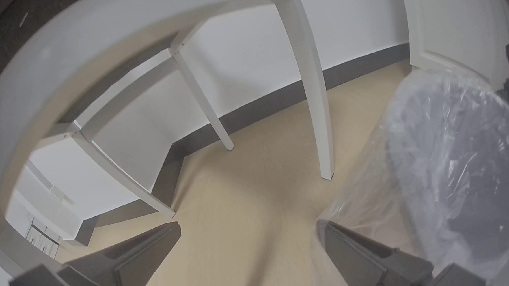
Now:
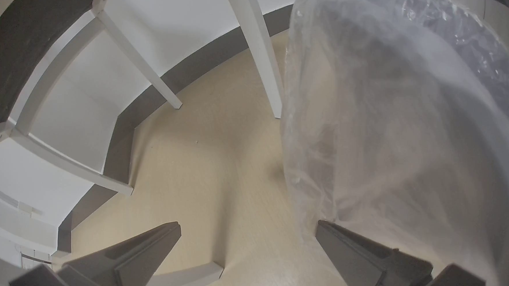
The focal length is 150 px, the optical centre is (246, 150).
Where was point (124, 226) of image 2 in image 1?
hidden
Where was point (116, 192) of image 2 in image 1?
[156, 211]
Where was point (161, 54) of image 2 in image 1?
[222, 99]
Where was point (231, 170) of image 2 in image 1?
[276, 220]
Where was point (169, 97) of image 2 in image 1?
[223, 137]
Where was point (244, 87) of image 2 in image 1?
[295, 142]
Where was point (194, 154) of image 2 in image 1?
[242, 197]
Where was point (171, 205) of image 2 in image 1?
[212, 238]
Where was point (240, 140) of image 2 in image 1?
[288, 193]
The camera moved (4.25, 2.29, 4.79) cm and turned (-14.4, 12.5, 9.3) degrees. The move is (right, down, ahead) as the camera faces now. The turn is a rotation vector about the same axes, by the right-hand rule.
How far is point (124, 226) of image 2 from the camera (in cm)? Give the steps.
In image 1: hidden, so can't triangulate
Depth by eye ≈ 34.9 cm
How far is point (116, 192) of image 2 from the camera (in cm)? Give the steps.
In image 1: (156, 211)
Lens distortion: too large to triangulate
Depth by eye ≈ 42.3 cm
